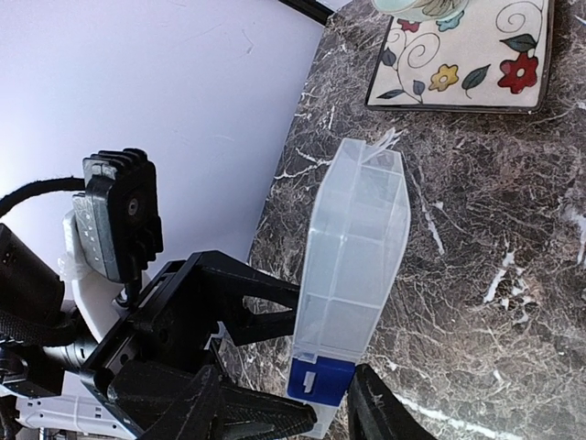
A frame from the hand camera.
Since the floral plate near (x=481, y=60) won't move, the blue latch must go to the right in the image to meet it.
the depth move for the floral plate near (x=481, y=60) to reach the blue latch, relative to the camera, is closer
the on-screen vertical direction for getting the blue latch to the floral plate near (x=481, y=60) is up
